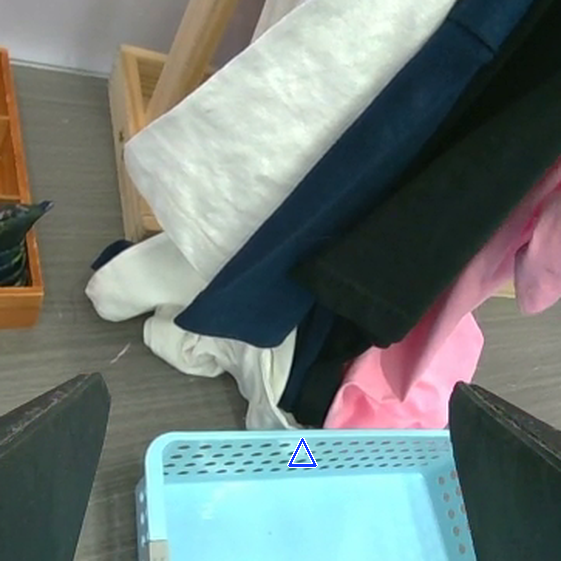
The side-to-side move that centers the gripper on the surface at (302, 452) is 1.4 cm to the right.
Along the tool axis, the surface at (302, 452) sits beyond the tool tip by 12.7 cm.
